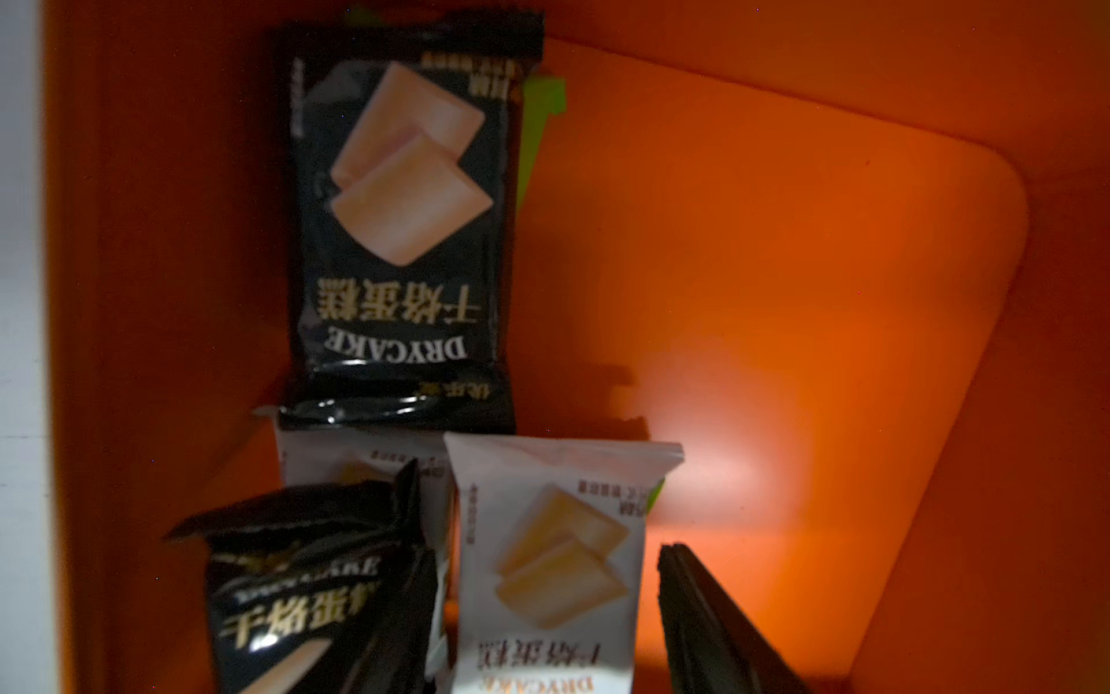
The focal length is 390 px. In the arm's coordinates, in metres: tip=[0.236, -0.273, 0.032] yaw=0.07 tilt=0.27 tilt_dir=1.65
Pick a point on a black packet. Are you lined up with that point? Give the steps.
Black packet: pixel (395, 331)
Spot straight below the gripper: (549, 560)
Offset right in the picture: about -0.030 m
Offset up in the picture: about 0.055 m
Picture right, in the arm's axes = (cos(yaw), sin(yaw)) = (cos(0.07), sin(0.07)) = (0.998, 0.070)
Picture up, in the arm's axes = (-sin(yaw), cos(yaw)) = (-0.070, 0.998)
Move = offset right * picture right + offset up * picture up = -0.030 * (0.998, 0.070) + 0.055 * (-0.070, 0.998) = (-0.034, 0.053) m
Target = tip + move = (0.236, -0.273) + (-0.034, 0.053) = (0.202, -0.220) m
Distance to move = sqrt((-0.034)^2 + 0.053^2) = 0.063 m
Lined up (within 0.02 m)? 0.063 >= 0.02, so no
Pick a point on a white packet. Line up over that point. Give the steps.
White packet: pixel (552, 497)
Spot straight below the gripper: (549, 560)
Offset right in the picture: about 0.000 m
Offset up in the picture: about 0.021 m
Picture right, in the arm's axes = (cos(yaw), sin(yaw)) = (cos(0.07), sin(0.07)) = (0.998, 0.070)
Picture up, in the arm's axes = (-sin(yaw), cos(yaw)) = (-0.070, 0.998)
Move = offset right * picture right + offset up * picture up = 0.000 * (0.998, 0.070) + 0.021 * (-0.070, 0.998) = (-0.001, 0.021) m
Target = tip + move = (0.236, -0.273) + (-0.001, 0.021) = (0.235, -0.252) m
Distance to move = sqrt((-0.001)^2 + 0.021^2) = 0.021 m
Lined up before the move (within 0.02 m)? 0.021 >= 0.02, so no
